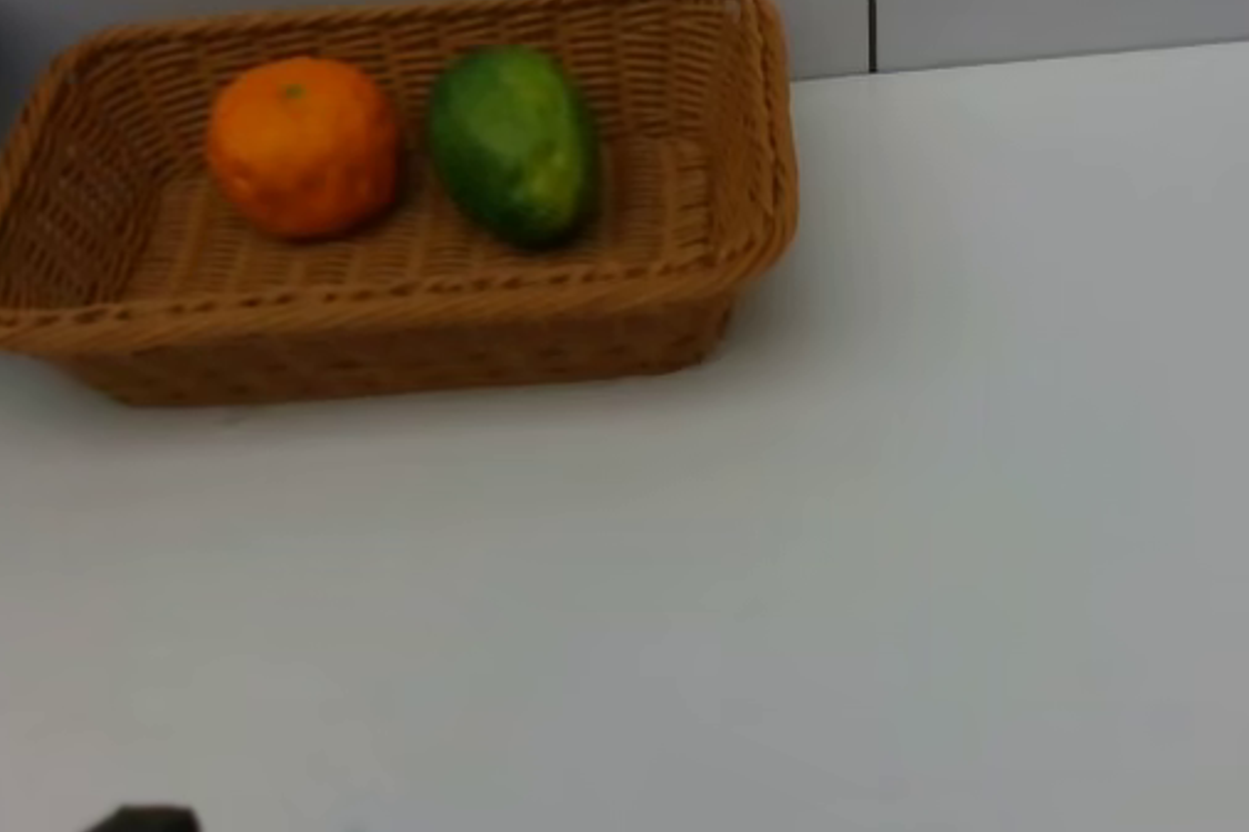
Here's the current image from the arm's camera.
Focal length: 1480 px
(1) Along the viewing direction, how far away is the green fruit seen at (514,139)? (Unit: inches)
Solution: about 21.9 in
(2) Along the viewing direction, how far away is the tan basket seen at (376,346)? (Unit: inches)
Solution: about 19.8 in
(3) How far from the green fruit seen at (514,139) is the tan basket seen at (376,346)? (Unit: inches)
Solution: about 4.2 in
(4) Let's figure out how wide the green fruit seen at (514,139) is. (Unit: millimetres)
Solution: about 63 mm
